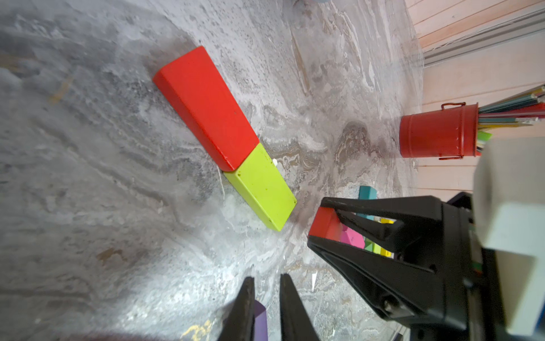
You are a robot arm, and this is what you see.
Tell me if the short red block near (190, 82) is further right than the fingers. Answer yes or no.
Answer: No
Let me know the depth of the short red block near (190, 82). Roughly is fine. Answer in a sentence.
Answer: Its depth is about 4 inches.
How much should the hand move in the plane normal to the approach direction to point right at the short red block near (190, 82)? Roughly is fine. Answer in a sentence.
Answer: The gripper should go 2 inches left and 3 inches up.
